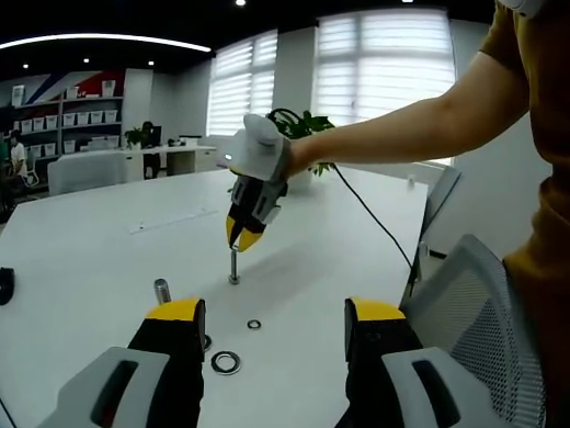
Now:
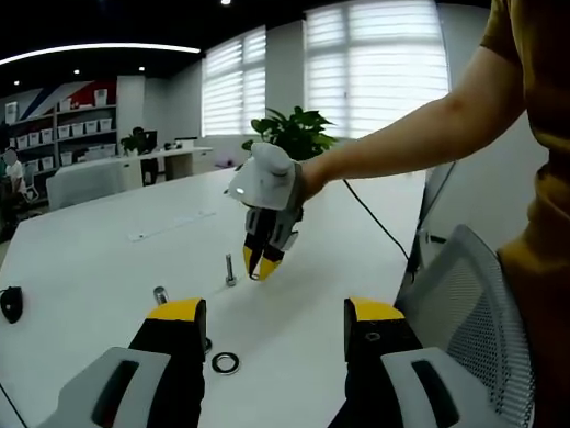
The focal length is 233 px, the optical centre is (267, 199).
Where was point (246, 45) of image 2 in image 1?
[256, 48]
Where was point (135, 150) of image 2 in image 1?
[138, 144]
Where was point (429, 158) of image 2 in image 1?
moved
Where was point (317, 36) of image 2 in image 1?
[328, 44]
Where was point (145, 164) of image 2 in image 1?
[147, 158]
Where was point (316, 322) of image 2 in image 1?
[319, 325]
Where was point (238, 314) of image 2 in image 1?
[240, 313]
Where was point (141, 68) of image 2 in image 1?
[151, 63]
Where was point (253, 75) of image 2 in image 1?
[262, 78]
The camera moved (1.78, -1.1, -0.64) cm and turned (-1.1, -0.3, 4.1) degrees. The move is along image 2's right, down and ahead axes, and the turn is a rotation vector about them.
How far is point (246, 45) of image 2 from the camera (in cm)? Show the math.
Same point in image 1: (256, 48)
Lens distortion: too large to triangulate
Depth ≈ 312.1 cm
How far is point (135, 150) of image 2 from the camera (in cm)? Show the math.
Same point in image 1: (138, 144)
Lens distortion: too large to triangulate
Depth ≈ 279.5 cm
